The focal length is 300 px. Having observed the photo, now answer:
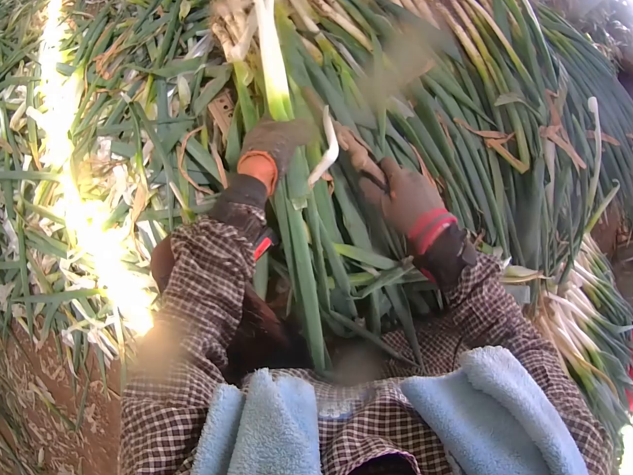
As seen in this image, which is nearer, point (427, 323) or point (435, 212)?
point (435, 212)

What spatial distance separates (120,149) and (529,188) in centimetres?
94.6

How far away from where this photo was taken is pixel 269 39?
375 mm

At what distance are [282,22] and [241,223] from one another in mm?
389

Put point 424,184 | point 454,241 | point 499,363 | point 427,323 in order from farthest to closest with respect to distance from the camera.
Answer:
1. point 427,323
2. point 424,184
3. point 454,241
4. point 499,363

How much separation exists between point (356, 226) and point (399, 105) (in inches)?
8.96

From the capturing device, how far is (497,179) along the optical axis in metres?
0.503

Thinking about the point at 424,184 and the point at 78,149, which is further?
the point at 78,149

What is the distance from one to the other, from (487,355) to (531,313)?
53.6cm

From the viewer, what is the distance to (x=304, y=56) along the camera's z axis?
0.463 m

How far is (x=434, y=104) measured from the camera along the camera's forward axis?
47.6 centimetres

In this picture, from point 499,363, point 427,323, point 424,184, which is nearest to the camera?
point 499,363

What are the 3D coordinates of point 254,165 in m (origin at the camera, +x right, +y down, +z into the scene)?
(-0.071, -0.082, 0.332)

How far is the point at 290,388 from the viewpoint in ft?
0.785

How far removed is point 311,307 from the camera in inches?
14.25

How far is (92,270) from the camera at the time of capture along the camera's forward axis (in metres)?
0.662

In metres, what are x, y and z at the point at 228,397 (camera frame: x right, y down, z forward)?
(-0.067, 0.128, 0.207)

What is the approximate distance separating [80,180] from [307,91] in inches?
23.17

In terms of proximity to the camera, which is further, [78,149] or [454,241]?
[78,149]

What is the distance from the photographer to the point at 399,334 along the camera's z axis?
49.0cm

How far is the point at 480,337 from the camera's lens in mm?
342

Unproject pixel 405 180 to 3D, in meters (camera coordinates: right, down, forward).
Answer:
(0.119, -0.074, 0.382)

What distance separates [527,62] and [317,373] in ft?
2.330
